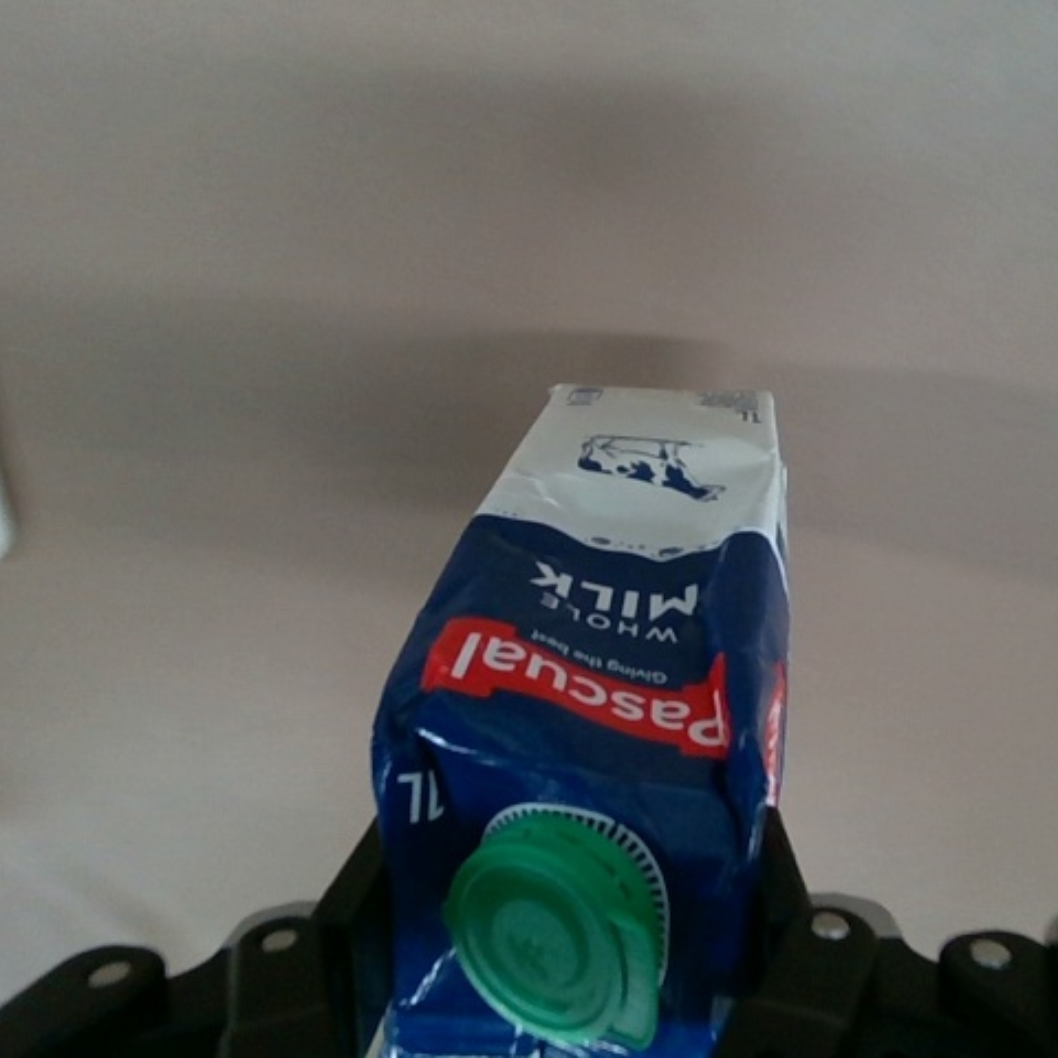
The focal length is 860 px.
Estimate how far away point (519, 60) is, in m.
0.328
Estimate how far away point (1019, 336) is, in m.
0.350
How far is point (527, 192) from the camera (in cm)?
35.1
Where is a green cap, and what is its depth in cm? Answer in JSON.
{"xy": [552, 915], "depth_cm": 11.4}
